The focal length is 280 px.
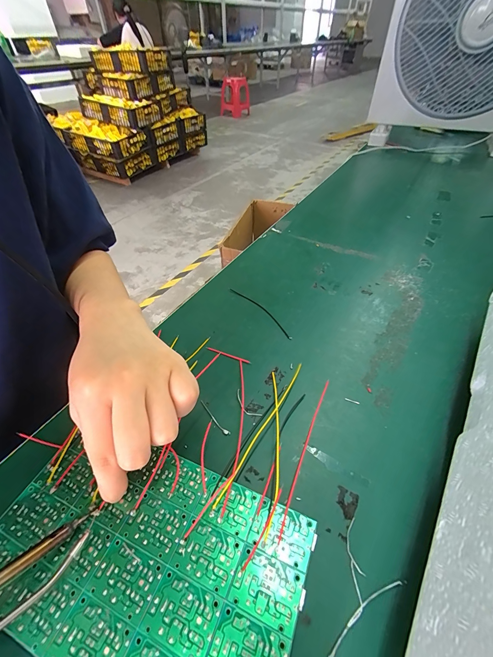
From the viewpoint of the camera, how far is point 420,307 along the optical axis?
0.308m

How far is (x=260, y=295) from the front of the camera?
332 millimetres

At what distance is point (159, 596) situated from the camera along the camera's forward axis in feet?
0.470

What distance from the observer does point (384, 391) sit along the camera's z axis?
0.238m

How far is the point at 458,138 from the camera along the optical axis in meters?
0.750

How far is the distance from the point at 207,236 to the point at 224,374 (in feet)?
6.273

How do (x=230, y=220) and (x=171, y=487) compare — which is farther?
(x=230, y=220)

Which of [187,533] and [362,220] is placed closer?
[187,533]

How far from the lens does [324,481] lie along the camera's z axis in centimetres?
19.1

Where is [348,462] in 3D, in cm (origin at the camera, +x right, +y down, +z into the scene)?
(7.3, 9.6, 19.9)

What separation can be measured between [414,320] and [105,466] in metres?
0.305

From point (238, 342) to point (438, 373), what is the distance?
0.182 meters

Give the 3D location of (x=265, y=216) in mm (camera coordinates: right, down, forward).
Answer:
(79, -468, 1169)

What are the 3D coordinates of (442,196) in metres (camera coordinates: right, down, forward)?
(0.371, -0.249, 0.528)

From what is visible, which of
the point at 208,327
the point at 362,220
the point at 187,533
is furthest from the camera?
the point at 362,220

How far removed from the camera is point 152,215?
2261 mm

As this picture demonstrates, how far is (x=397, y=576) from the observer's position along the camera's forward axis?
6.16 inches

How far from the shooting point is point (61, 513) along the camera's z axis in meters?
0.169

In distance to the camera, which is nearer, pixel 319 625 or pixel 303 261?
pixel 319 625

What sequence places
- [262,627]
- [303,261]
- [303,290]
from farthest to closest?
[303,261], [303,290], [262,627]

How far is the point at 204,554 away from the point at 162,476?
0.167ft

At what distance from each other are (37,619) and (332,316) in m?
0.300

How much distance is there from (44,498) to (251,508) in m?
0.129
